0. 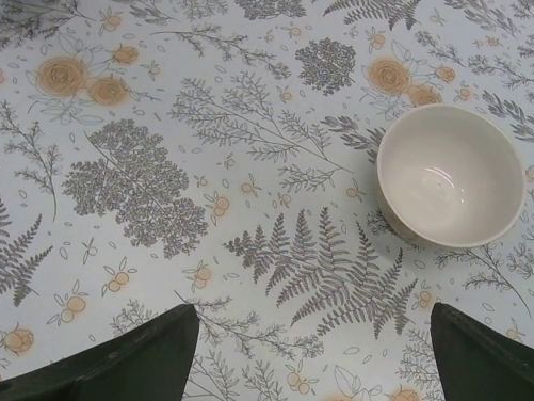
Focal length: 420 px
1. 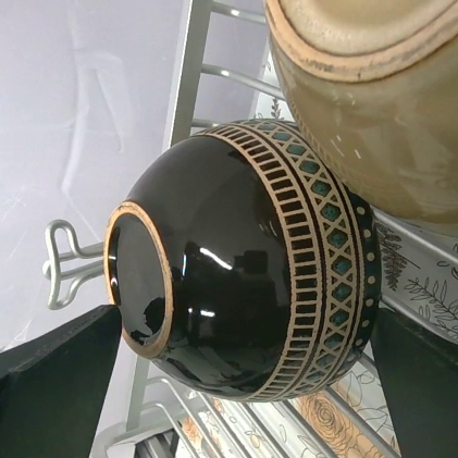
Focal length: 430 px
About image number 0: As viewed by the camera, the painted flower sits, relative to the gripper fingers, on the left.
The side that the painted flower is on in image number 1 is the right.
